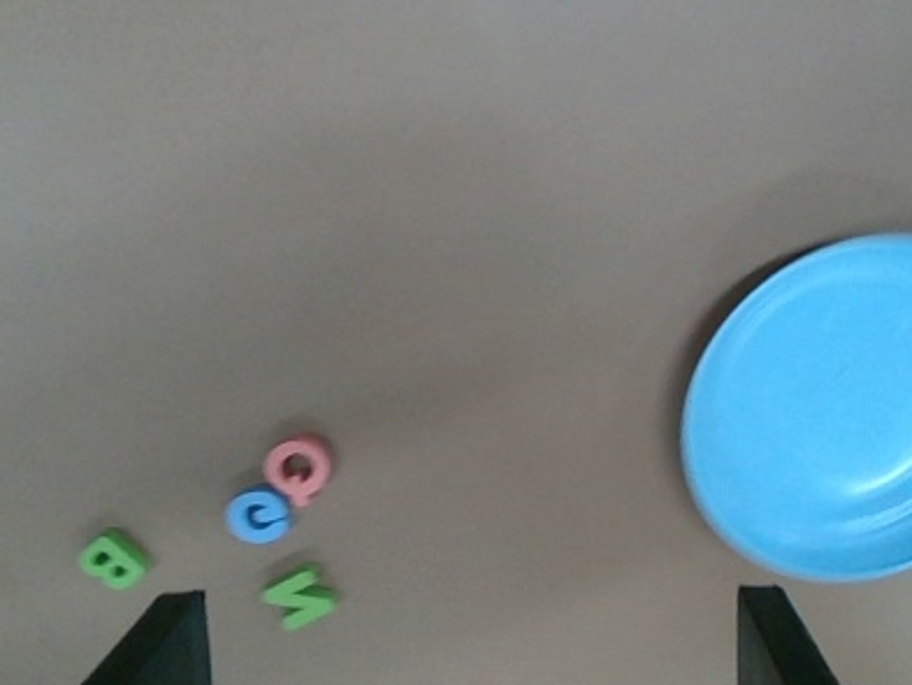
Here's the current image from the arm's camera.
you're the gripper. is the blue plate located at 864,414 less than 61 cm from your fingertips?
Yes
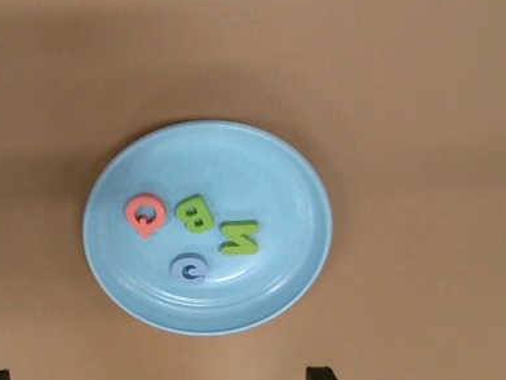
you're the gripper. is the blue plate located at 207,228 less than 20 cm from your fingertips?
No
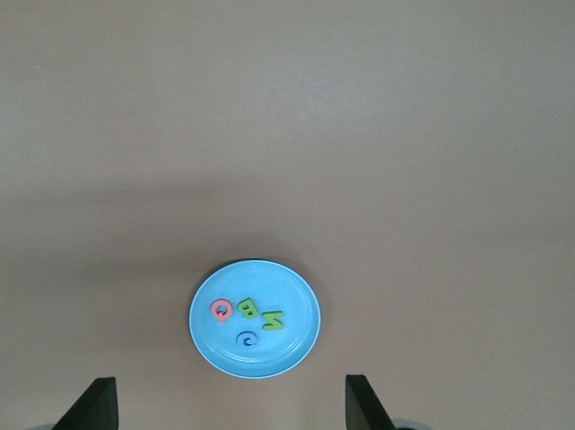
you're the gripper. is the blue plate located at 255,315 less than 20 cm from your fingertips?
No
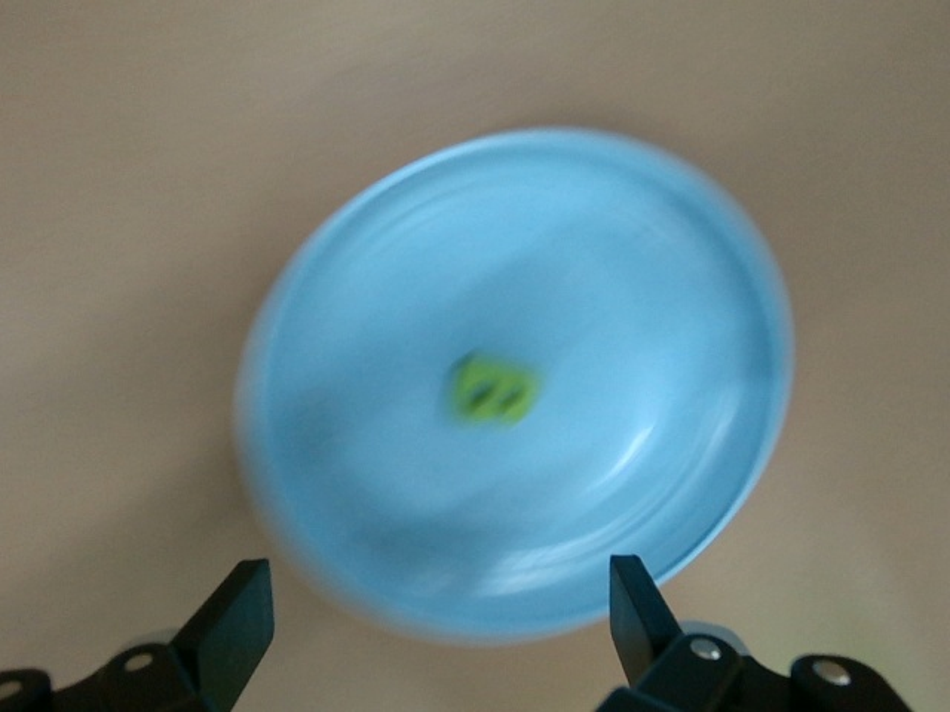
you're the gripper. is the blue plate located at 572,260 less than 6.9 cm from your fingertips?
No
